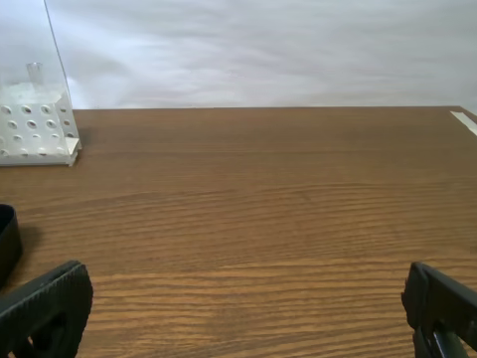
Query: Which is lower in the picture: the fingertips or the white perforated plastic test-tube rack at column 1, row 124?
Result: The fingertips
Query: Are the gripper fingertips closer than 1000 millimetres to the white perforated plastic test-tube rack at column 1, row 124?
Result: Yes
